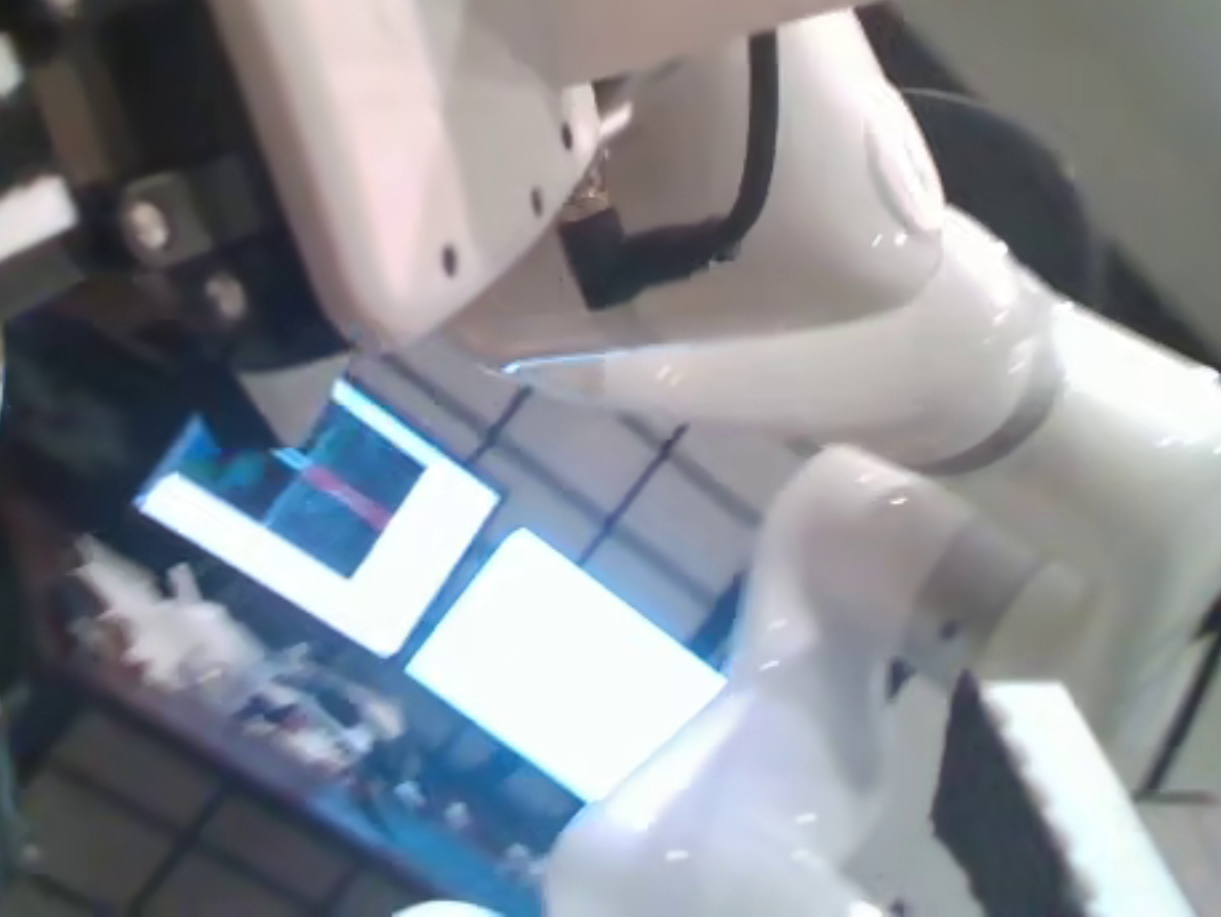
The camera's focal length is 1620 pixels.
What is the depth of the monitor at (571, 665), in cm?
246.5
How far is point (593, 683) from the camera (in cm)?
248.3
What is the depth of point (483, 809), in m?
2.33
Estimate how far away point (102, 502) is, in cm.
215.6
